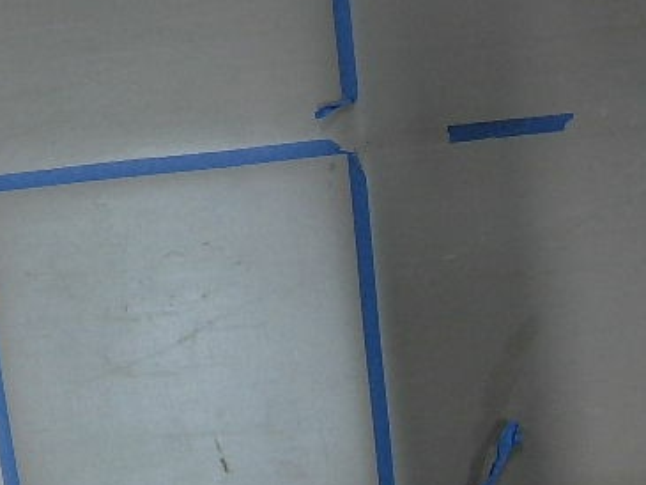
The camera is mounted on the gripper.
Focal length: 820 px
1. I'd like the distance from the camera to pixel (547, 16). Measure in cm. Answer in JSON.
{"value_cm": 48.2}
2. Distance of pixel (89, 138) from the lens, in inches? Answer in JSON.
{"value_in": 19.4}
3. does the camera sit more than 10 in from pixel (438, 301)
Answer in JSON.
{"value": true}
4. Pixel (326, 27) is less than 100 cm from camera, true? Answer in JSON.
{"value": true}
